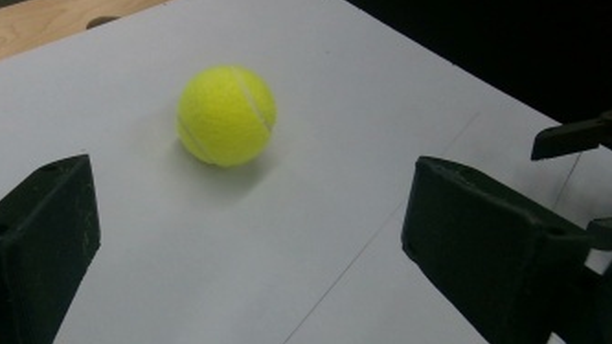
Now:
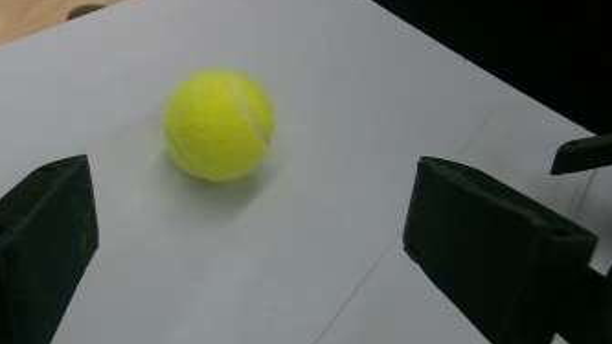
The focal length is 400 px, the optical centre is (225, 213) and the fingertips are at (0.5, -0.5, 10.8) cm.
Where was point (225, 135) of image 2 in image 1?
[232, 120]
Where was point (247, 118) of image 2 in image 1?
[251, 106]
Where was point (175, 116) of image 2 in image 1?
[187, 105]
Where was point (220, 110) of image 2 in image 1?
[227, 99]
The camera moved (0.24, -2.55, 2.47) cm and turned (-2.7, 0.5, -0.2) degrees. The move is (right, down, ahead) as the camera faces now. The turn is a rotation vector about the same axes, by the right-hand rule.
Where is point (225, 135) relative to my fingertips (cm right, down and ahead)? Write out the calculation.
Same point in image 1: (232, 120)
Lens distortion: small
With the camera's turn undone = (232, 120) rotated by (2.7, -0.5, 0.2) degrees = (229, 100)
Disparity in y = 100 - 135 = -35 px
Pixels from centre = 100 - 213 = -113 px
Depth = (focal length * move down - pixels from centre * move ahead) / disparity = (400 * (-2.55) - (-113) * 2.47) / (-35) = (-1020 - (-279.11)) / (-35) = -740.89 / (-35) = 21.2 cm
Right of the camera = (x - centre x) * depth / focal length = (225 - 225) * 21.2 / 400 = 0.0 cm
Down from the camera = (y - centre y) * depth / focal length = (135 - 213) * 21.2 / 400 = -4.1 cm
Offset = (right, down, depth) - fingertips = (0.0, -4.1, 21.2) - (0.5, -0.5, 10.8) = (-0.5, -3.6, 10.4) cm
Is that point where the fingertips would close? no
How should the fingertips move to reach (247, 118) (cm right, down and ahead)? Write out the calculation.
Same point in image 1: (251, 106)
Lens distortion: small
With the camera's turn undone = (251, 106) rotated by (2.7, -0.5, 0.2) degrees = (248, 86)
Disparity in y = 86 - 118 = -32 px
Pixels from centre = 86 - 213 = -127 px
Depth = (focal length * move down - pixels from centre * move ahead) / disparity = (400 * (-2.55) - (-127) * 2.47) / (-32) = (-1020 - (-313.69)) / (-32) = -706.31 / (-32) = 22.1 cm
Right of the camera = (x - centre x) * depth / focal length = (247 - 225) * 22.1 / 400 = 1.2 cm
Down from the camera = (y - centre y) * depth / focal length = (118 - 213) * 22.1 / 400 = -5.2 cm
Offset = (right, down, depth) - fingertips = (1.2, -5.2, 22.1) - (0.5, -0.5, 10.8) = (0.7, -4.7, 11.3) cm
Is that point where the fingertips would close? no
